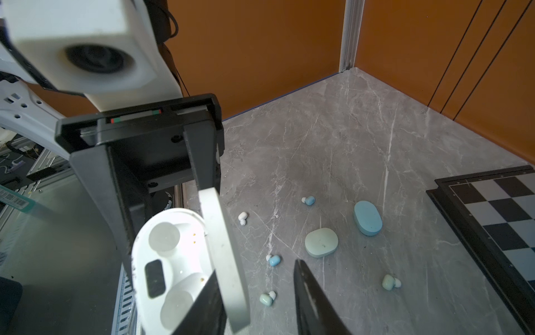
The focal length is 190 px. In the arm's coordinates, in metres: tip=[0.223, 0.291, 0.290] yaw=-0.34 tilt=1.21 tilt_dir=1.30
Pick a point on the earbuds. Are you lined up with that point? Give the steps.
Earbuds: at (273, 260)
Spot straight below the gripper: (293, 320)
Gap right in the image ≈ -0.026 m
Gap up in the image ≈ 0.082 m
Image right, in the arm's axes = (cos(yaw), sin(yaw)) = (cos(-0.34), sin(-0.34)) = (0.943, -0.333)
Image up, in the arm's axes = (-sin(yaw), cos(yaw)) = (0.333, 0.943)
Move = gap right × image right + gap up × image up = -0.026 × (0.943, -0.333) + 0.082 × (0.333, 0.943) = (0.003, 0.086) m
Target = tip + move = (0.223, 0.291) + (0.003, 0.086) = (0.226, 0.377) m
Length of the move = √(0.003² + 0.086²) = 0.086 m
Lined up (within 0.02 m)? 0.086 ≥ 0.02, so no
